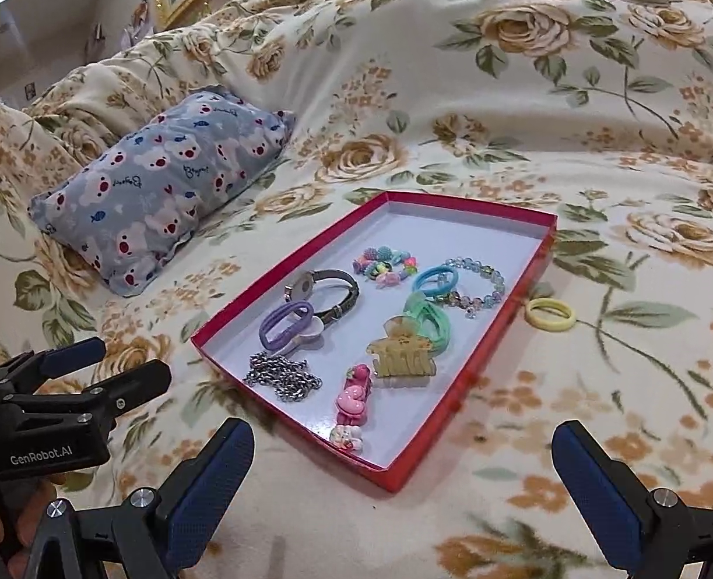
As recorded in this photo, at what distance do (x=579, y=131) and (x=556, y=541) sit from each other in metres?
0.576

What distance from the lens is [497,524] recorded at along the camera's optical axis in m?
0.125

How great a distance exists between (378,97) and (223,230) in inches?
15.00

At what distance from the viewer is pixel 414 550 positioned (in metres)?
0.123

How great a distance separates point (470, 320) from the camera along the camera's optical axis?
25.5 cm

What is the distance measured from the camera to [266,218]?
0.610 metres

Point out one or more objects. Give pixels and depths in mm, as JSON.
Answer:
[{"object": "bedspread", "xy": [656, 163], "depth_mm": 382}]

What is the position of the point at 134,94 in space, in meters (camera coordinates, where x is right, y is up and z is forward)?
(-0.556, 0.482, 0.660)

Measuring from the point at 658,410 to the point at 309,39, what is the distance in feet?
2.879

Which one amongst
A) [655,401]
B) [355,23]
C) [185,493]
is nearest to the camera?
[185,493]

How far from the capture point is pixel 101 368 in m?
0.386

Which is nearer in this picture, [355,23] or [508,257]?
[508,257]

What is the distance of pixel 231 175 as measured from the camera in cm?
71.5

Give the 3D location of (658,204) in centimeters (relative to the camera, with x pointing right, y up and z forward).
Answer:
(36.5, 11.6, 31.8)

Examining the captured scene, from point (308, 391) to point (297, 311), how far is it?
8.1 cm

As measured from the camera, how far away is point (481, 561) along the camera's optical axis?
0.359ft

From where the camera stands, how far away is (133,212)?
0.544m

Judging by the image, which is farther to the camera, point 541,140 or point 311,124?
point 311,124
